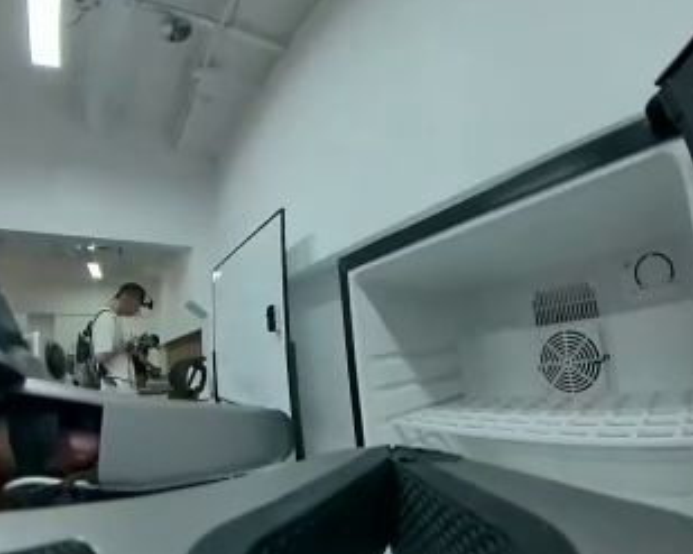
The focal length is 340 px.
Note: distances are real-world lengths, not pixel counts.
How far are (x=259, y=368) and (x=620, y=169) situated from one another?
4.899 feet

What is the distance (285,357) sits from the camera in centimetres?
125.3

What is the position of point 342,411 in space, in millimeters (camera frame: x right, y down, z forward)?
(-25, 536, 1301)

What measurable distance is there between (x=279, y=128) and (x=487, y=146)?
1.436 meters

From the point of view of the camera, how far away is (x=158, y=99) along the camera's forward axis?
2.362m

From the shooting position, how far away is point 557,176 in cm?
19.9

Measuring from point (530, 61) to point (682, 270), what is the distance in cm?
64.2

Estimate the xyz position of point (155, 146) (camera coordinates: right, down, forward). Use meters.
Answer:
(-1.750, -1.169, 2.828)

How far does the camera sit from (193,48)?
1937mm

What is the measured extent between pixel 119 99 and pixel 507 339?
10.223 feet

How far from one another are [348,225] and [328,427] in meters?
0.838

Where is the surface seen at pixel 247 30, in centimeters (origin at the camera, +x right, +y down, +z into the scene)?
(-64.9, -152.9, 183.9)

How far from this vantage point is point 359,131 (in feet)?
3.908

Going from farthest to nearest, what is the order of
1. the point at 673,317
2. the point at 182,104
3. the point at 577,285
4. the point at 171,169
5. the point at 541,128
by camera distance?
the point at 171,169, the point at 182,104, the point at 541,128, the point at 577,285, the point at 673,317

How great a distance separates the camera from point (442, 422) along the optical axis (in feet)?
1.133

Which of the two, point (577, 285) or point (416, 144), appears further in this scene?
point (416, 144)

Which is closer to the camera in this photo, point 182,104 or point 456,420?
point 456,420

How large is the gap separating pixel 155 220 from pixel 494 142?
285.3cm

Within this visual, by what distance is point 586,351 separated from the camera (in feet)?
1.110

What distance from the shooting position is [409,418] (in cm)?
38.9

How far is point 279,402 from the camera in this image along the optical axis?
129.7cm

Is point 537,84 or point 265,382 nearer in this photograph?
point 537,84

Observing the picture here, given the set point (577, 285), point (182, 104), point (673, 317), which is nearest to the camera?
point (673, 317)
